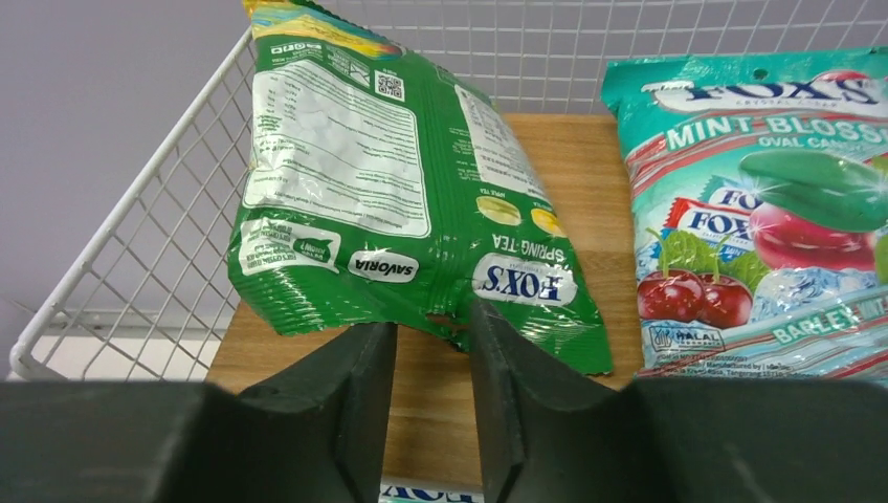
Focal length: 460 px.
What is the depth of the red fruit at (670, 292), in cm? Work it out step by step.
Real size ≈ 1.7 cm
Opposite edges: (670, 270), (670, 319)
Apparent size = 319 − 270 = 49 px
Depth = focal length × real size ÷ apparent size = 460 × 1.7 ÷ 49 = 16.0 cm
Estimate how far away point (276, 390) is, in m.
0.076
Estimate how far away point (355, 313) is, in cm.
11.3
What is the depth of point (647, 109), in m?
0.201
